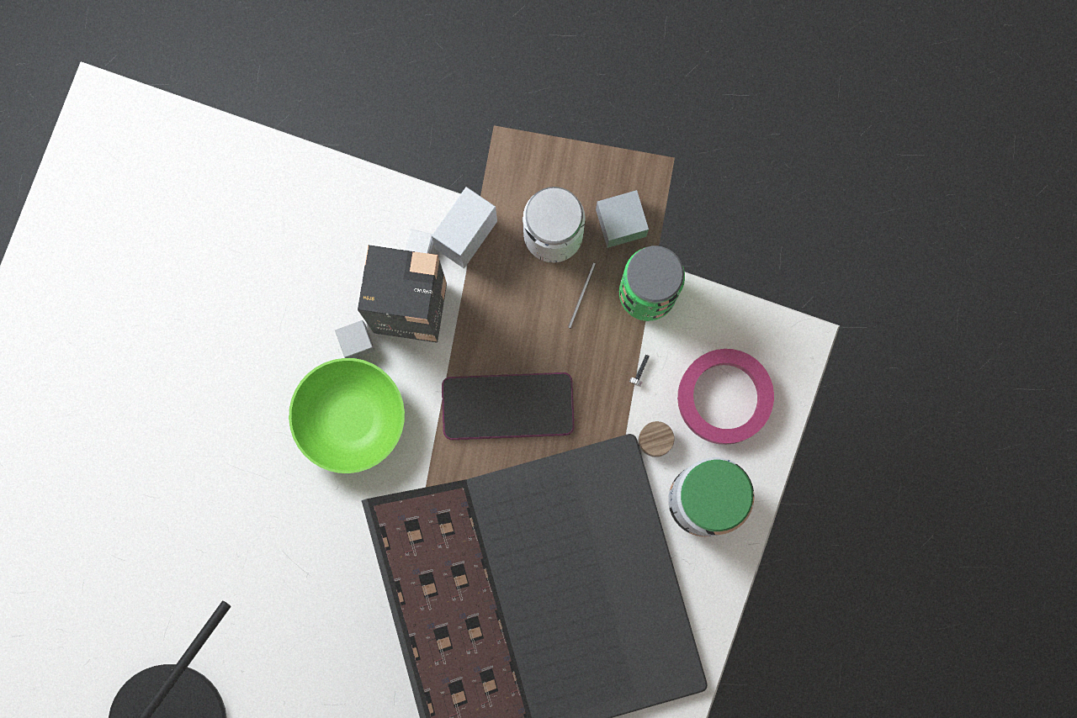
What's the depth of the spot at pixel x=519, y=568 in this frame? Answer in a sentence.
The camera is 2.00 m from the spot at pixel x=519, y=568.
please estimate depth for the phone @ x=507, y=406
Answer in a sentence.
That's 2.03 m.
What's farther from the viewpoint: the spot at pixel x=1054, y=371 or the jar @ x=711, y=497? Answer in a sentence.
The spot at pixel x=1054, y=371 is further.
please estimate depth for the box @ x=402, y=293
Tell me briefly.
1.86 m, roughly.
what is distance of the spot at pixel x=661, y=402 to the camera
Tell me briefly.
Somewhere near 2.04 m.
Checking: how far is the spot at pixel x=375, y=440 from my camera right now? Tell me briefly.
Depth: 2.02 m.
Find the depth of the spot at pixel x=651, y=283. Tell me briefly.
Around 1.91 m.
